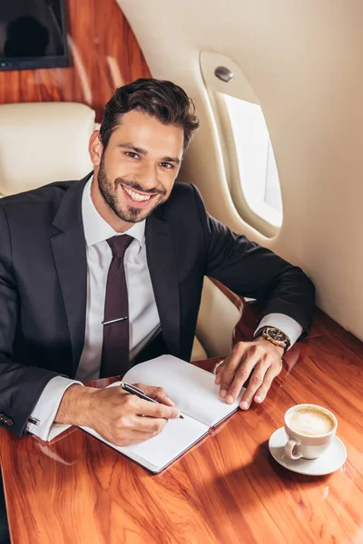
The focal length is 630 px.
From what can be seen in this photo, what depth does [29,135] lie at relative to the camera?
267 cm

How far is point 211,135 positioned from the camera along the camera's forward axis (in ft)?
9.00

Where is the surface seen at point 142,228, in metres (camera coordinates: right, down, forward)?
(-0.12, -0.13, 1.96)

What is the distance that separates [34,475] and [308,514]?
56cm

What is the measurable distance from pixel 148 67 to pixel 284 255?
128 centimetres

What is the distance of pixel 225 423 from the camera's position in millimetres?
1483

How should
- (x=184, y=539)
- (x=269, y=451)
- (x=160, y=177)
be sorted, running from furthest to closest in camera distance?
(x=160, y=177) > (x=269, y=451) > (x=184, y=539)

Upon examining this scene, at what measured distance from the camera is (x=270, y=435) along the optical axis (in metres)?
1.44

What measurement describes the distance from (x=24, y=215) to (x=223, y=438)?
859 millimetres

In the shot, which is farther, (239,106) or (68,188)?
(239,106)

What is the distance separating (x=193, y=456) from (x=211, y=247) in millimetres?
872

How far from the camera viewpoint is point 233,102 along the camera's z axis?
2.72 m

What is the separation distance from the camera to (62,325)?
184cm

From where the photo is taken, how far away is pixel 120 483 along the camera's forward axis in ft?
4.22

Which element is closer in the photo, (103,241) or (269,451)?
(269,451)

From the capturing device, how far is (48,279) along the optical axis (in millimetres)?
1799

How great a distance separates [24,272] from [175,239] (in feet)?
1.62

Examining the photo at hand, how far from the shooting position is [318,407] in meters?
1.39

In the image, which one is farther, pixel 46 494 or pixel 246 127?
pixel 246 127

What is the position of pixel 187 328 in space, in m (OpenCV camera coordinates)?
(0.02, 0.19, 2.11)

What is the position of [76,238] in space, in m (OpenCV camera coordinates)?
(-0.30, -0.10, 1.82)

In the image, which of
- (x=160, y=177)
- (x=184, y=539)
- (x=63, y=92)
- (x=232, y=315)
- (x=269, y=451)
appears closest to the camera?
(x=184, y=539)

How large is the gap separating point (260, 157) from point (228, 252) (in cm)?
82
